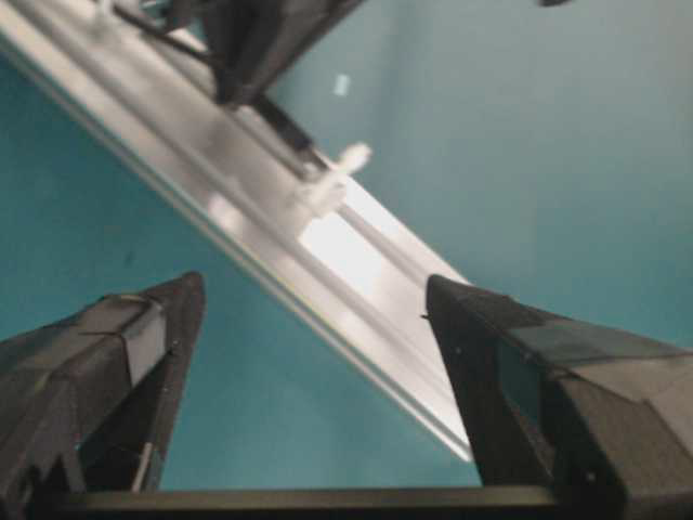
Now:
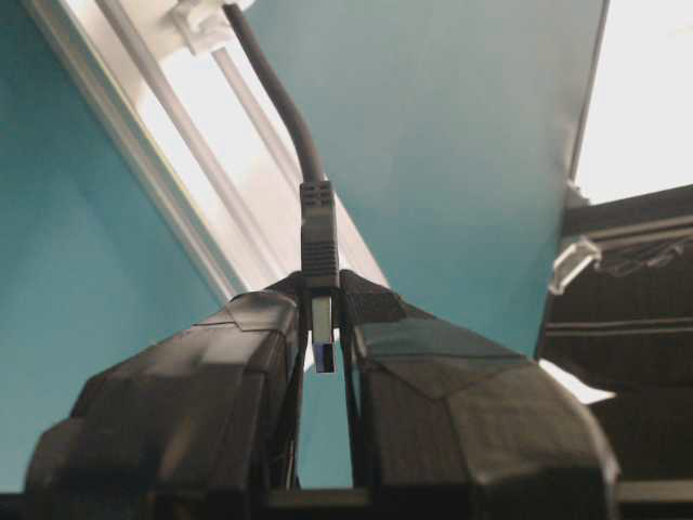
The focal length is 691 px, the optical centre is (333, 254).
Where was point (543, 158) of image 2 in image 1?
[684, 156]
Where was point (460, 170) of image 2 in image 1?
[595, 201]
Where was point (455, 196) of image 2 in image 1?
[596, 228]
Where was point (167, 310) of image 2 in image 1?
[350, 416]
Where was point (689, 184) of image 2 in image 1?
out of view
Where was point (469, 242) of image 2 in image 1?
[625, 266]
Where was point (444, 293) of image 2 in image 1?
[612, 324]
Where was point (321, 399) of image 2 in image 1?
hidden
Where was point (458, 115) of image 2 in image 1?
[577, 149]
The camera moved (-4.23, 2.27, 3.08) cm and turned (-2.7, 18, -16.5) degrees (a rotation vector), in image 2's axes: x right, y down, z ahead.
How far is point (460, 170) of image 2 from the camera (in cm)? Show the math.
Match in image 1: (595, 201)
Lens distortion: small
With the camera's turn undone = (595, 201) rotated by (2.7, -18, 16.5) degrees = (378, 215)
Parallax in x = 378 − 460 = -82 px
Pixels from centre = 378 − 333 = 45 px
Depth = (focal length × move right − pixels from centre × move ahead) / parallax = (691 × (-4.23) − 45 × 3.08) / (-82) = (-2922.93 − 138.6) / (-82) = -3061.53 / (-82) = 37.3 cm
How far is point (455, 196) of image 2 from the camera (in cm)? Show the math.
Match in image 1: (596, 228)
Lens distortion: small
With the camera's turn undone = (596, 228) rotated by (2.7, -18, 16.5) degrees = (371, 239)
Parallax in x = 371 − 455 = -84 px
Pixels from centre = 371 − 333 = 38 px
Depth = (focal length × move right − pixels from centre × move ahead) / parallax = (691 × (-4.23) − 38 × 3.08) / (-84) = (-2922.93 − 117.04) / (-84) = -3039.97 / (-84) = 36.2 cm
